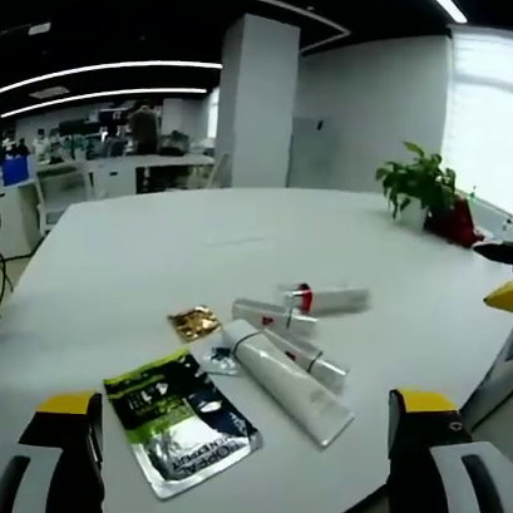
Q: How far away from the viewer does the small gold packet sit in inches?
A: 14.9 in.
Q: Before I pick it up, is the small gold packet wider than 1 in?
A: Yes.
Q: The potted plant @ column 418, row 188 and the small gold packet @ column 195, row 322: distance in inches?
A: 37.8 in.
